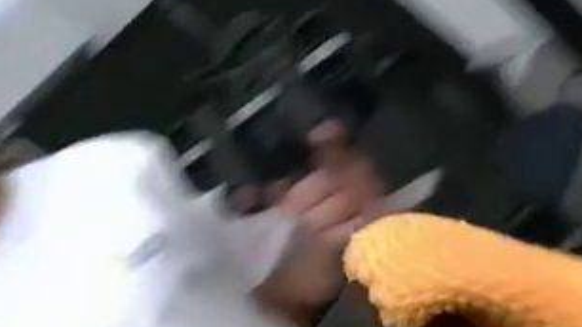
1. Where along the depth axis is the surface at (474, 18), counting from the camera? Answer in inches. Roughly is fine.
119 inches
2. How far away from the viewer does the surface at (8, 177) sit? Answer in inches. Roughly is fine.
22 inches
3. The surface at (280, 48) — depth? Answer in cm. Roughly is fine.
47 centimetres
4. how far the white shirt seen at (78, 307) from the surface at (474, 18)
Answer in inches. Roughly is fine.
114 inches
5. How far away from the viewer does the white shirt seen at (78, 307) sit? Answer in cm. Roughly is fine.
48 centimetres
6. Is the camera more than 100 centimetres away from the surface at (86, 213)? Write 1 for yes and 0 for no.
0
